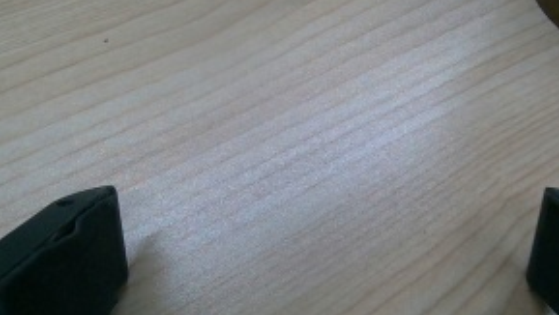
Prompt: What's the camera's distance to the spot at pixel (505, 221)? Answer in a sentence.
Response: The distance from the camera to the spot at pixel (505, 221) is 10.1 centimetres.

Prompt: Could you work out the distance between the spot at pixel (505, 308) and the spot at pixel (285, 109)? Answer in a sentence.
Response: Taking depth into account, the spot at pixel (505, 308) and the spot at pixel (285, 109) are 7.2 centimetres apart.

Prompt: Which is further off, the spot at pixel (486, 310) or the spot at pixel (285, 109)? Answer in a sentence.
Response: Looking at the spot at pixel (486, 310) and the spot at pixel (285, 109), the one further back is the spot at pixel (285, 109).

Prompt: Which one is closer up, the spot at pixel (552, 205) or the spot at pixel (329, 259)? Answer in a sentence.
Response: When the spot at pixel (552, 205) and the spot at pixel (329, 259) are compared by distance to the camera, the closer is the spot at pixel (552, 205).

Prompt: What's the depth of the spot at pixel (275, 120) in this frame? Answer in a sentence.
Response: The spot at pixel (275, 120) lies at roughly 11.4 centimetres from the camera.

